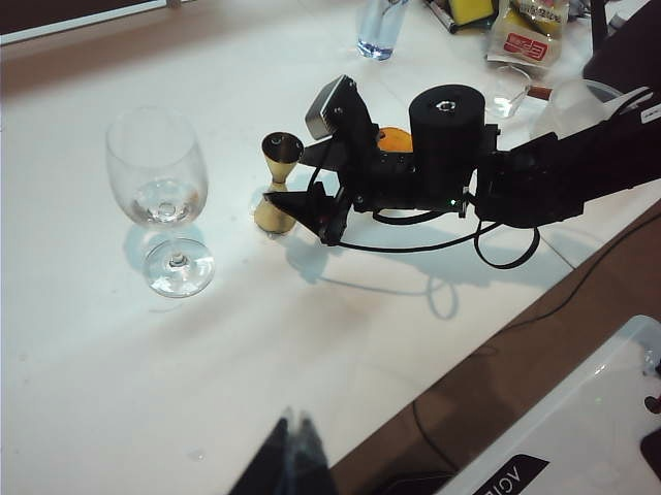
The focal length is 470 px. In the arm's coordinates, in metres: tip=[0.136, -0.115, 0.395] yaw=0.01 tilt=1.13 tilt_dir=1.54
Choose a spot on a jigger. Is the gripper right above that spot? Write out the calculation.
Jigger: at (277, 184)
Where the gripper would land: below the picture
Gap right in the picture ≈ -0.035 m
Gap up in the picture ≈ 0.336 m
Picture right, in the arm's axes = (cos(yaw), sin(yaw)) = (cos(0.01), sin(0.01)) = (1.000, 0.010)
Picture up, in the arm's axes = (-sin(yaw), cos(yaw)) = (-0.010, 1.000)
Move = gap right × picture right + gap up × picture up = -0.035 × (1.000, 0.010) + 0.336 × (-0.010, 1.000) = (-0.038, 0.336) m
New position = tip + move = (0.136, -0.115) + (-0.038, 0.336) = (0.098, 0.221) m
Length of the move = √((-0.038)² + 0.336²) = 0.338 m
Lined up (within 0.02 m)? 0.338 ≥ 0.02, so no
